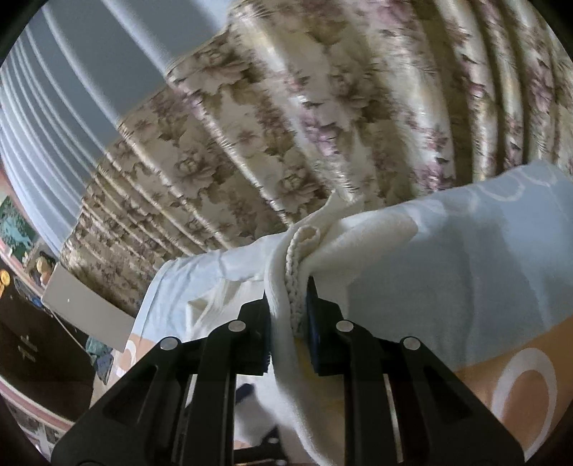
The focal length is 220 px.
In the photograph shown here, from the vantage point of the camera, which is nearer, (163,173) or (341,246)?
(341,246)

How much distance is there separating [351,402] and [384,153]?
0.524m

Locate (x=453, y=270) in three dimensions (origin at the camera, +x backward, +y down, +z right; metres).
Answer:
(-0.200, 0.048, 0.193)

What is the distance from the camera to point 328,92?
326 mm

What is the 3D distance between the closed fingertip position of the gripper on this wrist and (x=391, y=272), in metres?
0.175

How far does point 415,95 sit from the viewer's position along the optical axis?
11.18 inches

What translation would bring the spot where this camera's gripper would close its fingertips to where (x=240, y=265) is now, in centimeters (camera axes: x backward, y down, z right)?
(-28.4, 3.2, -9.0)

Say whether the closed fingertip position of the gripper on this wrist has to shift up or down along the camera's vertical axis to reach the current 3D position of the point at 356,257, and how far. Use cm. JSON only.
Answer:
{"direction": "up", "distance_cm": 1.9}

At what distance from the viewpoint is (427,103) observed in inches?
11.10

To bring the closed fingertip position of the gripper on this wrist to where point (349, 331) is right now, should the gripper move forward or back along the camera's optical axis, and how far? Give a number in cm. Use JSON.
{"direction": "back", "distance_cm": 5.5}

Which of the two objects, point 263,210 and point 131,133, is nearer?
point 131,133

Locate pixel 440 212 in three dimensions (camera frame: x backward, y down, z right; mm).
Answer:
(-256, -24, 216)

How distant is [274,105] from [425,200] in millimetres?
387

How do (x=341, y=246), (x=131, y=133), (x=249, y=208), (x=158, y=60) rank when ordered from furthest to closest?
1. (x=249, y=208)
2. (x=131, y=133)
3. (x=158, y=60)
4. (x=341, y=246)

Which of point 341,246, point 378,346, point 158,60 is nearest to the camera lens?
point 378,346

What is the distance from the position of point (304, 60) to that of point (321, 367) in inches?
15.55

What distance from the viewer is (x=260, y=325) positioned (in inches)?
3.33

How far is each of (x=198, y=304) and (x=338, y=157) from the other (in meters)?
0.386

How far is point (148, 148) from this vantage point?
1.530ft

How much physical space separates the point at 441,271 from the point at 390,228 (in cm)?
13.9

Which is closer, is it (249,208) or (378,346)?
(378,346)

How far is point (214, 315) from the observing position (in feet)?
1.069

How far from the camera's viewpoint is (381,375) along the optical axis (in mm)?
51

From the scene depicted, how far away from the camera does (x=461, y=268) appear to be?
195 mm

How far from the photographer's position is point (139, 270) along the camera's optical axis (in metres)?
1.274

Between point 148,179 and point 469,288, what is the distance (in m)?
0.829

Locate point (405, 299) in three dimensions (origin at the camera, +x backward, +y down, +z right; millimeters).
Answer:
(-216, 79, 134)
